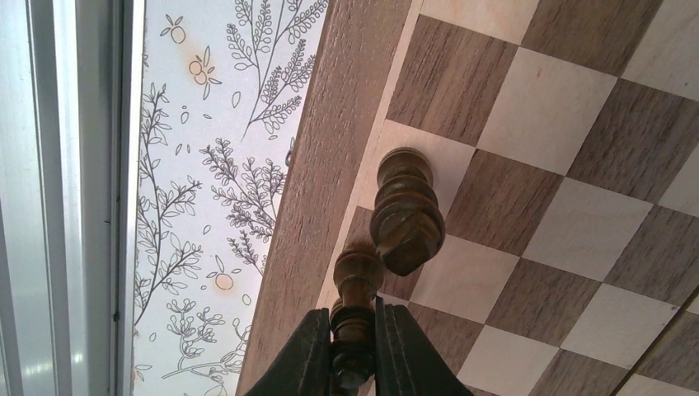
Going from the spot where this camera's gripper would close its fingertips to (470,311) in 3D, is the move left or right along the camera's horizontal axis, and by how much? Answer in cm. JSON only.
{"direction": "right", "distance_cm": 4.3}

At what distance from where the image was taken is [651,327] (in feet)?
0.413

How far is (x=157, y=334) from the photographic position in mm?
187

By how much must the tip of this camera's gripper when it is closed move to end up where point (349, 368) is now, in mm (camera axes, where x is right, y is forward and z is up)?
(-2, -31, 4)

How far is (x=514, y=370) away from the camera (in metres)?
0.139

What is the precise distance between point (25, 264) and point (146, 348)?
7.2cm

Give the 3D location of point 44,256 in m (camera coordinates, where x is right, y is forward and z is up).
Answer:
(-0.150, 0.171, -0.027)

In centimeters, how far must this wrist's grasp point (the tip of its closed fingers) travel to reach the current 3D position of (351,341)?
2.4

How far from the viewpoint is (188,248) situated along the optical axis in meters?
0.165

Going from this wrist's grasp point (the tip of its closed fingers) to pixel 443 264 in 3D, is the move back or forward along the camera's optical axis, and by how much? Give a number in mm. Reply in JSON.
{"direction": "forward", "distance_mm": 31}

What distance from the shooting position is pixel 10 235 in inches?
6.58

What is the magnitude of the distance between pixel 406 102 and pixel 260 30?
63mm

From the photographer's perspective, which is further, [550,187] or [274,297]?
[274,297]

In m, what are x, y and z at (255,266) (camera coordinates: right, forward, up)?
(-0.045, 0.165, -0.030)

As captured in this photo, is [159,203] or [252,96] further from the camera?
[159,203]

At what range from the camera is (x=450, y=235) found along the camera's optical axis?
12.2cm

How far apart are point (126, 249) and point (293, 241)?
4.08 inches

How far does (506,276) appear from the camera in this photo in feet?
0.411

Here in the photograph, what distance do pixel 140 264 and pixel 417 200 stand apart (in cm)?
15.6

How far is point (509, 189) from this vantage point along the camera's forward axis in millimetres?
114

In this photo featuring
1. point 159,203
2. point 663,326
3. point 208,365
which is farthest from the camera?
point 208,365

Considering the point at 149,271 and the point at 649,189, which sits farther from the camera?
the point at 149,271

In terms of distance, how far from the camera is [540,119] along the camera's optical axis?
0.106m

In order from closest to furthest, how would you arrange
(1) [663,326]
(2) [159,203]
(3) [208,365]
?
(1) [663,326]
(2) [159,203]
(3) [208,365]

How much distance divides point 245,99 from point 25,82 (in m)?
0.089

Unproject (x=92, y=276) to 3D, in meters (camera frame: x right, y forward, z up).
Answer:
(-0.133, 0.180, -0.039)

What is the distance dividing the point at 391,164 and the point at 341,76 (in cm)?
3.1
